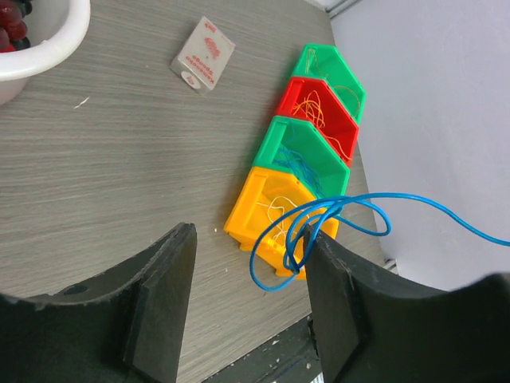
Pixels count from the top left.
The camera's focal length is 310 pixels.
the small grey card fingertip range: 0.397 meters.
the yellow bin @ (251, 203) forward distance from tips along the gripper's axis: 0.204 meters.
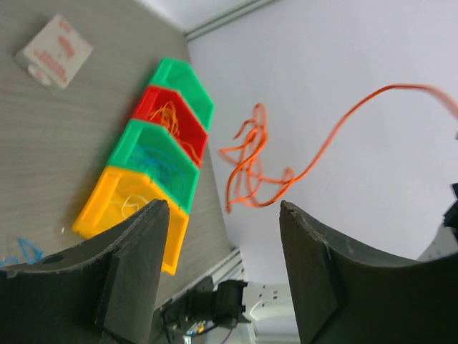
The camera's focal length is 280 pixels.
the green bin @ (126, 143) fingertip range: 0.404 meters.
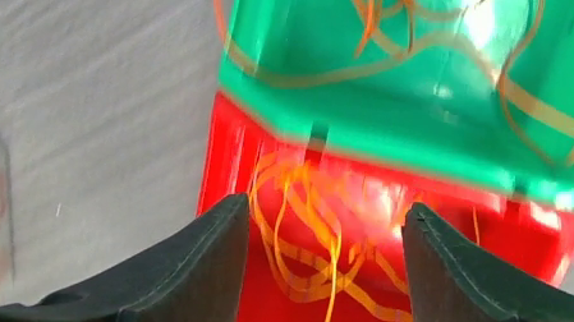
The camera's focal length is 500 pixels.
the red bin @ (229, 162) fingertip range: 0.118 meters.
